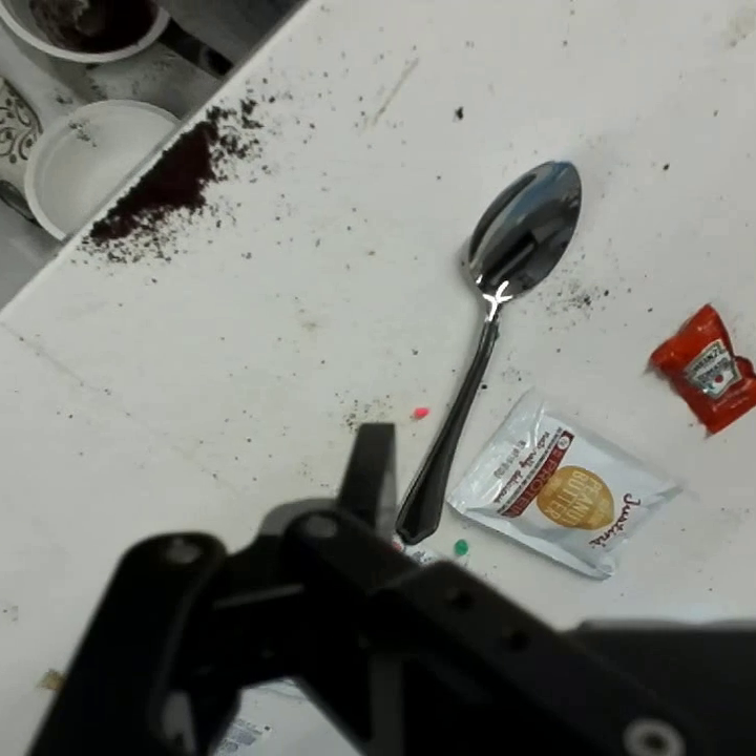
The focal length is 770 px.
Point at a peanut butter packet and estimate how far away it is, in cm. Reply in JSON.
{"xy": [567, 484], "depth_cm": 37.7}
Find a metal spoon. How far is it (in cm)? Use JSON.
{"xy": [523, 232], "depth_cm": 31.2}
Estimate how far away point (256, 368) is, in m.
0.320
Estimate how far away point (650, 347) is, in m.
0.367
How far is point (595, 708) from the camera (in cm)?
7.2
